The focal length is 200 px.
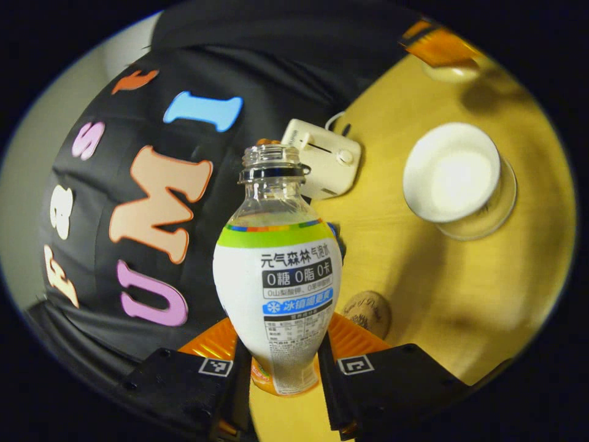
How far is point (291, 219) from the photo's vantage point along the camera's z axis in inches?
3.20

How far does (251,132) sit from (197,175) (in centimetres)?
25.5

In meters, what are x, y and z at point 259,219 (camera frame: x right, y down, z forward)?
(-0.014, -0.001, 0.081)

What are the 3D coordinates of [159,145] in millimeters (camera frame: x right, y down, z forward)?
(-480, -314, 534)

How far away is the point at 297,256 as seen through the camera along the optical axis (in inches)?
2.84

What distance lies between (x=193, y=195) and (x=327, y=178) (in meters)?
0.441

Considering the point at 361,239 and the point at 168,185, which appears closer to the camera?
the point at 361,239

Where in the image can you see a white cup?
(453,172)

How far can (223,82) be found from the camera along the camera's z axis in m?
0.560

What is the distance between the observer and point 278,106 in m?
0.619

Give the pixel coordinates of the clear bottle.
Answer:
(277, 270)

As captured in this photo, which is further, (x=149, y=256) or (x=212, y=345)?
(x=149, y=256)

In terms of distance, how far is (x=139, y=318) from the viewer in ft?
1.708

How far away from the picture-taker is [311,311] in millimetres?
74

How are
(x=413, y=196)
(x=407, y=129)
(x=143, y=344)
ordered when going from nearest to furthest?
1. (x=413, y=196)
2. (x=407, y=129)
3. (x=143, y=344)

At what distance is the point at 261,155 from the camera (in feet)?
0.287

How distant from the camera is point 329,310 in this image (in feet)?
0.273

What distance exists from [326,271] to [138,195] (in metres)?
0.712

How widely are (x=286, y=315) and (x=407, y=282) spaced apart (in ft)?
0.575
